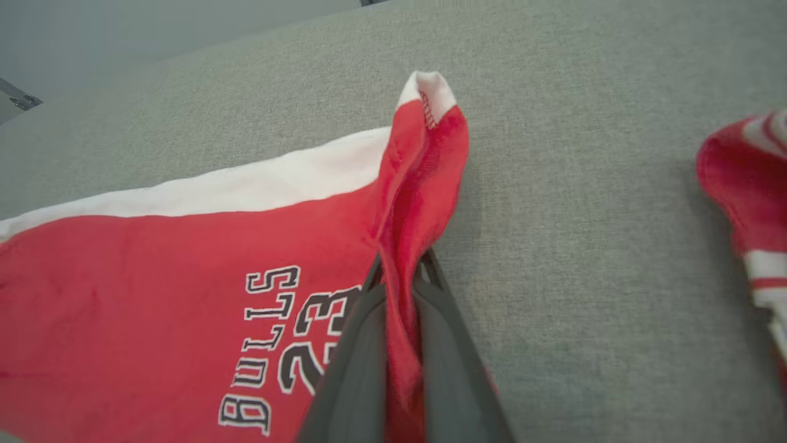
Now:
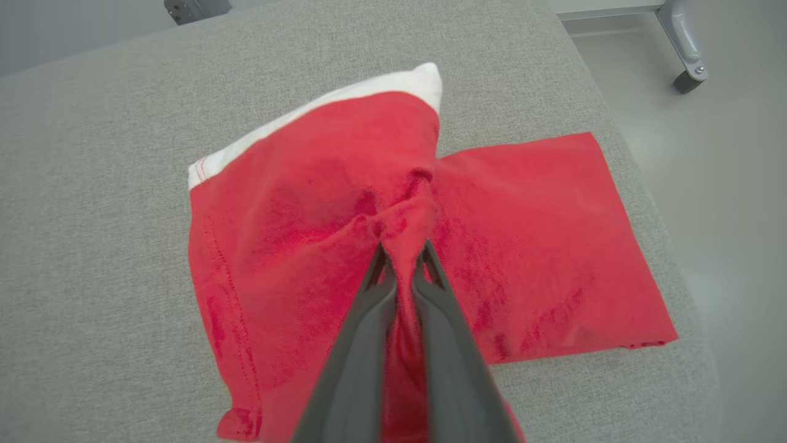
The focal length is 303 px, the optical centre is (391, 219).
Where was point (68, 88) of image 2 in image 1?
[335, 52]
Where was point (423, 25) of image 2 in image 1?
out of view
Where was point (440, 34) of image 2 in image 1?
out of view
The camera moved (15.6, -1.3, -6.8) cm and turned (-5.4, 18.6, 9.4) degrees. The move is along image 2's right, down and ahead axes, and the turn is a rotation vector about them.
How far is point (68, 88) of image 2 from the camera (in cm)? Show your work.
In image 1: (335, 52)
Lens distortion: too large to triangulate
Estimated depth ≈ 25.0 cm
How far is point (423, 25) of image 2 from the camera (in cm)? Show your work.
In image 1: out of view, so can't triangulate
Estimated depth ≈ 27.7 cm
